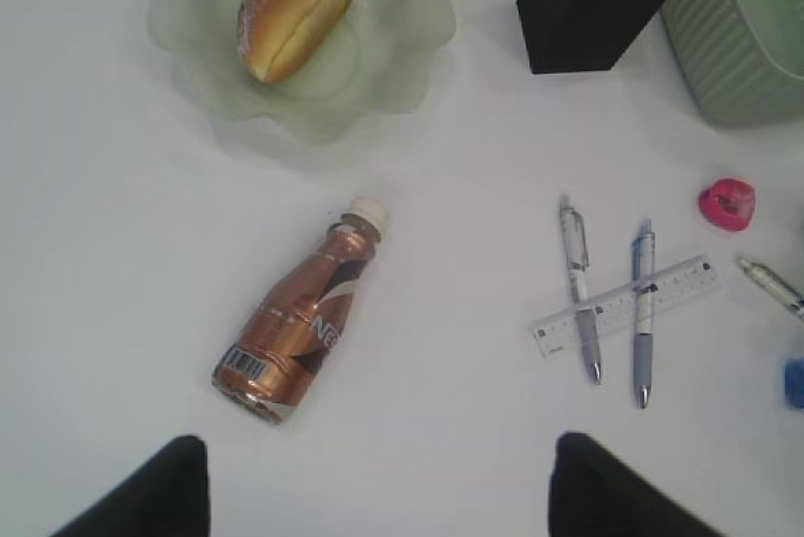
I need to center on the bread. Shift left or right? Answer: left
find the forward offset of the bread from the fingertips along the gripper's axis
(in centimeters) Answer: around 40.9 cm
